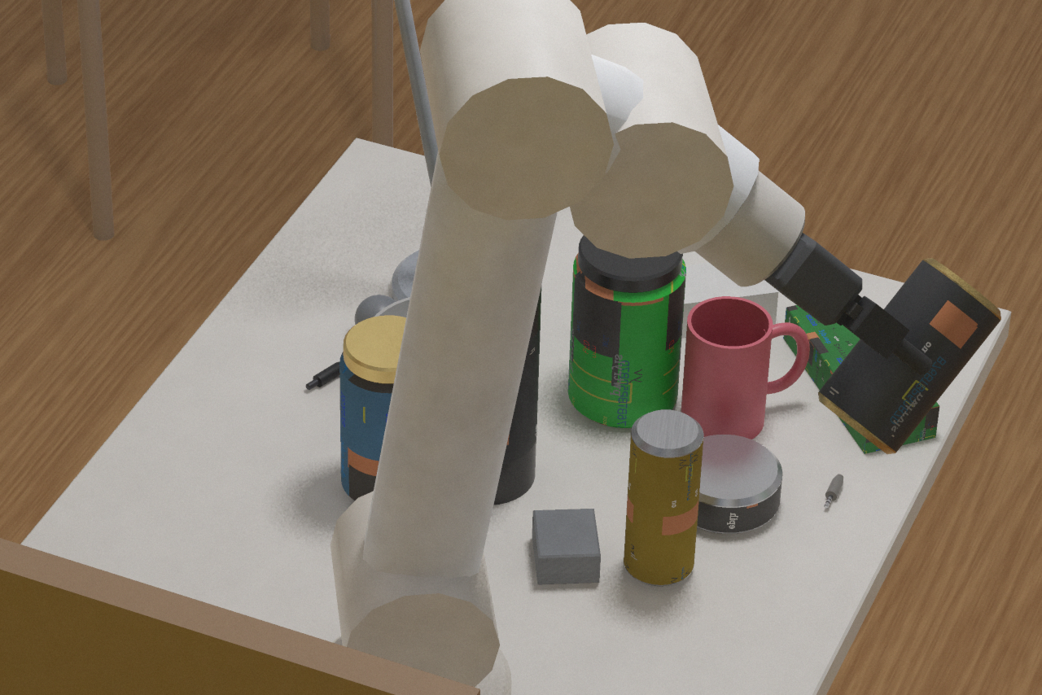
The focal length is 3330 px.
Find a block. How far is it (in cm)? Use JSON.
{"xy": [566, 546], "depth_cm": 247.7}
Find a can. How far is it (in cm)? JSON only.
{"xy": [737, 485], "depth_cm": 252.8}
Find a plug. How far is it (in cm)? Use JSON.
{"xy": [834, 489], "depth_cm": 256.7}
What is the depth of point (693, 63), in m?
2.165
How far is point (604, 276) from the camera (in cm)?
254.5
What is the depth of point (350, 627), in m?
2.247
